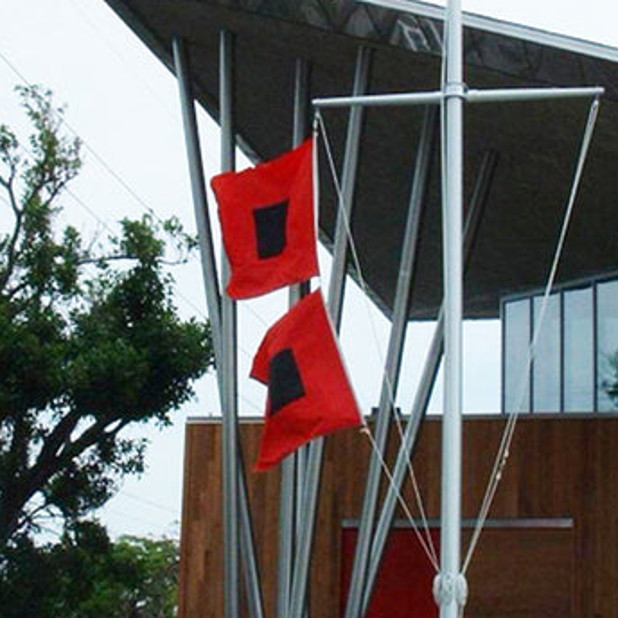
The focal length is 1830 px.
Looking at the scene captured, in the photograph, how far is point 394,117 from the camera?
21.2m

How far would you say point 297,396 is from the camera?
1406cm

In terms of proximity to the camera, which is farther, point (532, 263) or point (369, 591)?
point (532, 263)

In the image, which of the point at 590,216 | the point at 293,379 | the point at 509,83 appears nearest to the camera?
the point at 293,379

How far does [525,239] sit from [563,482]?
12.0 feet

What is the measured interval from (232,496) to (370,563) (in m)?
1.69

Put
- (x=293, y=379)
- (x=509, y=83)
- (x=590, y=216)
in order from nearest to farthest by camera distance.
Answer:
(x=293, y=379)
(x=509, y=83)
(x=590, y=216)

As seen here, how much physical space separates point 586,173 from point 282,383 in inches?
306

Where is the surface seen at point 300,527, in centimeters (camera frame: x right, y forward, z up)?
(-9, 1955, -232)

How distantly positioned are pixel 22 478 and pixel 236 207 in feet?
25.3

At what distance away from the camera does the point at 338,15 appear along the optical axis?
60.7 ft

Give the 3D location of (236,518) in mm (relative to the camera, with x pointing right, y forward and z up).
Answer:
(-802, 20198, -2301)

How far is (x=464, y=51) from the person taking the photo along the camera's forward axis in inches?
696

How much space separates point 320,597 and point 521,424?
328 centimetres

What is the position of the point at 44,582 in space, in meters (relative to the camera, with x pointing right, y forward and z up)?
(-3.15, 21.77, -3.25)

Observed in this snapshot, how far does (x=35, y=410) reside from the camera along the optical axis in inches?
838

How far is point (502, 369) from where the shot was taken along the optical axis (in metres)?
26.8

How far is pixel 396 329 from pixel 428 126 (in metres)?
2.25

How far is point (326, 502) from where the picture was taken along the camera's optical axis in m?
23.2

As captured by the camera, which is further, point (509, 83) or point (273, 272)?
point (509, 83)

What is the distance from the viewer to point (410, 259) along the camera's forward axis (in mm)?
19766

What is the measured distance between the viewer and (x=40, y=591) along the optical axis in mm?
21823

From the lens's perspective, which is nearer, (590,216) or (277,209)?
(277,209)
